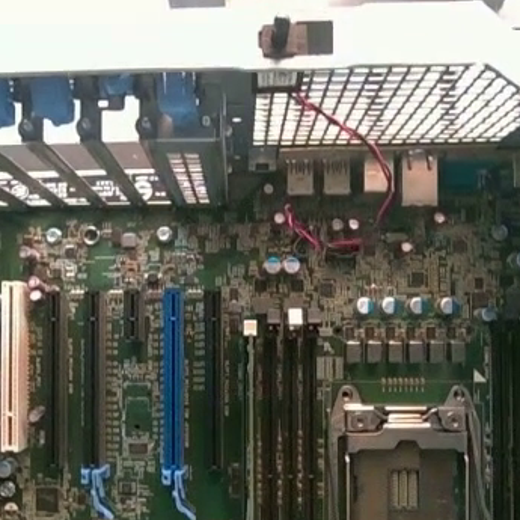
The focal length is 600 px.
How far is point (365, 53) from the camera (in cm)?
15.7
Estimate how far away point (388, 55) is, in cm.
15.7
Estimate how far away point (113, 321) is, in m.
0.311
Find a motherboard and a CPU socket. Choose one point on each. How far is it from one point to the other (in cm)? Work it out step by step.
Motherboard: pixel (180, 377), depth: about 30.1 cm
CPU socket: pixel (407, 487), depth: about 29.9 cm
Difference in the image plane: about 12.8 cm
Depth difference = 30.1 - 29.9 = 0.2 cm
Straight-line distance = sqrt(difference in the image plane^2 + depth difference^2) = sqrt(12.8^2 + 0.2^2) = 12.8 cm
